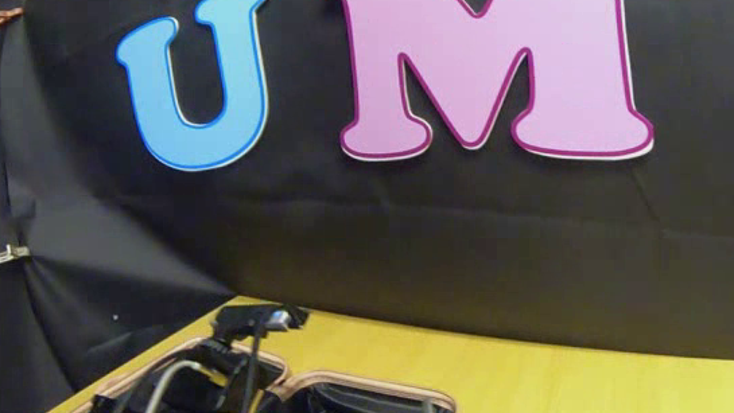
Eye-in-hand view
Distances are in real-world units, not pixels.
Q1. Kindly provide the distance between the point at (217, 252) and the point at (321, 319). Tell me briefly.
A1. Straight-line distance, the point at (217, 252) to the point at (321, 319): 238mm.

Q2. Find out if the point at (655, 384) is farther than 200mm from the camera
A2. Yep

Q3. How far is the point at (217, 252) from me, looking through this camera? Use a full sentence.
A3. Measured from the camera, the point at (217, 252) is 751mm away.

Q4. Need depth of the point at (68, 197) from the camera. Use a full sentence.
A4. As far as I can tell, the point at (68, 197) is 702mm from the camera.

Q5. What distance is the point at (125, 193) from the camera at? Use a full sentence.
A5. The estimated depth of the point at (125, 193) from the camera is 748mm.

Q6. What distance is the point at (321, 319) from the camera at? Use a full sentence.
A6. The z-distance from the camera to the point at (321, 319) is 769mm.

Q7. How far back from the lens is the point at (640, 20)? Use a full sentence.
A7. From the viewpoint of this photo, the point at (640, 20) is 344mm away.

Q8. Need depth of the point at (477, 242) from the camera. Use a full sentence.
A8. From where the picture was taken, the point at (477, 242) is about 529mm away.

